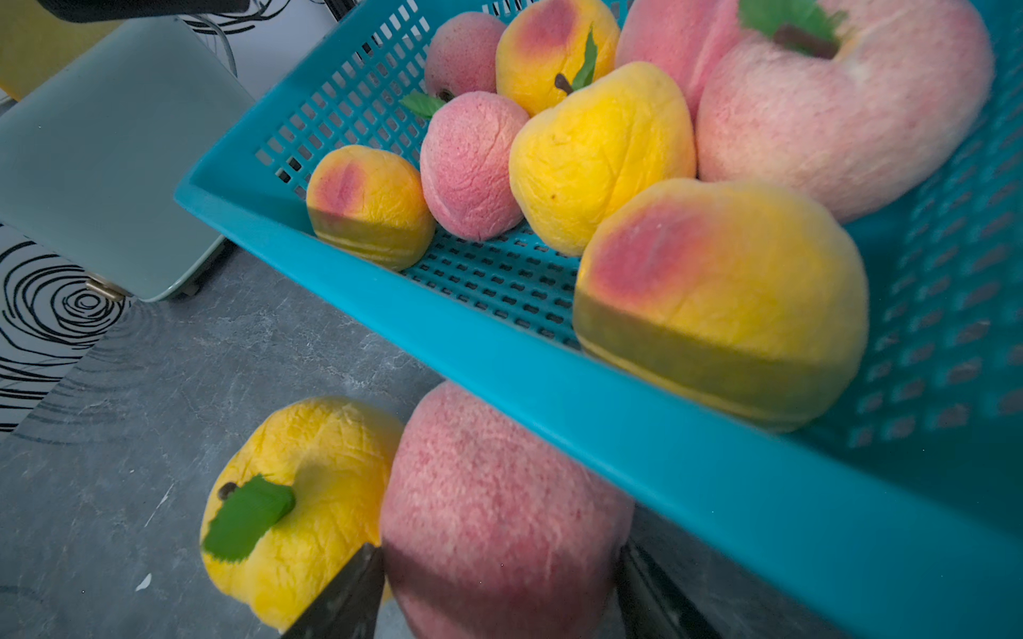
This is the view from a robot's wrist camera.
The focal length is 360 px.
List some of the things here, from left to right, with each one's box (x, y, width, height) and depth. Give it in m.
yellow peach: [200, 396, 203, 236]; 0.119 m
yellow peach: [306, 145, 129, 126]; 0.202 m
yellow peach: [496, 0, 124, 117]; 0.190 m
yellow peach: [509, 62, 187, 194]; 0.135 m
yellow peach: [574, 179, 294, 252]; 0.080 m

